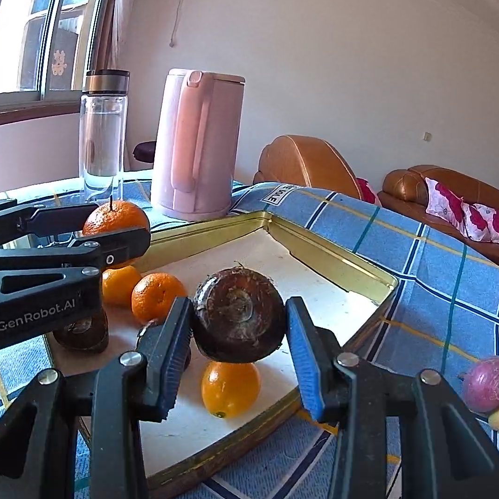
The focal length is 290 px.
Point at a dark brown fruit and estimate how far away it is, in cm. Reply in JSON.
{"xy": [239, 320], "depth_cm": 10.8}
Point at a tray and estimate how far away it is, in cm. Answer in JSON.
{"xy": [345, 293], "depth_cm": 29.4}
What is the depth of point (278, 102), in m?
2.243
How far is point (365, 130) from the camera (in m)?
2.294
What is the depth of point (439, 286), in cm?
29.3
